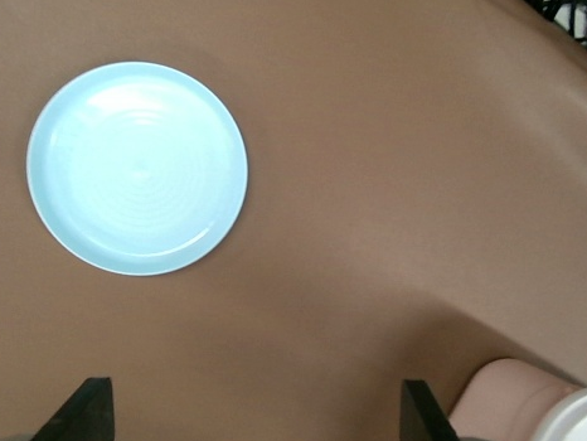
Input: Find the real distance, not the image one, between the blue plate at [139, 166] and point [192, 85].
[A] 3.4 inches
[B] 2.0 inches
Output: A
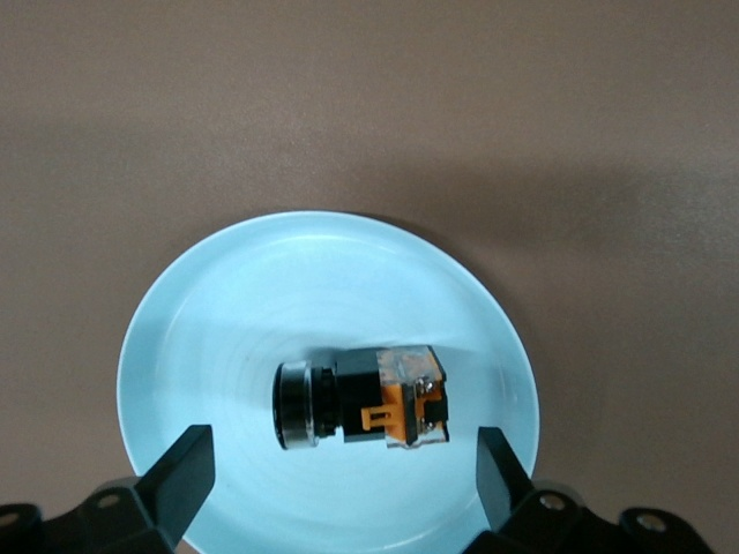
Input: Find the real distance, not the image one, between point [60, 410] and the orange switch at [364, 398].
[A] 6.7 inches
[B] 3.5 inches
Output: A
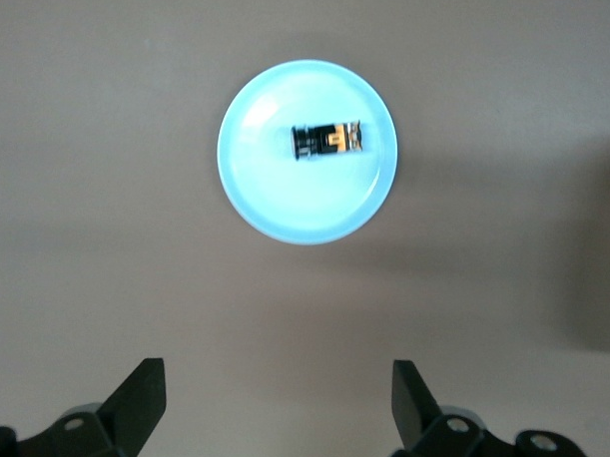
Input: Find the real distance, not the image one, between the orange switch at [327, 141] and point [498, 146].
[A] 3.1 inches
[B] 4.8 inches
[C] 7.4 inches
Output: C
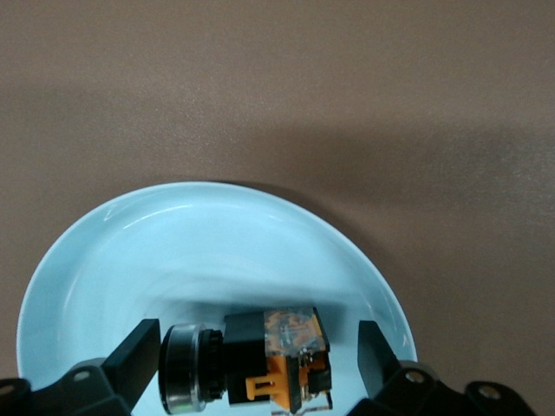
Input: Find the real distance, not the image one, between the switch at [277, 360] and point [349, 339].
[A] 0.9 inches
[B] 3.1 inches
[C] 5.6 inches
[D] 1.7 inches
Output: D
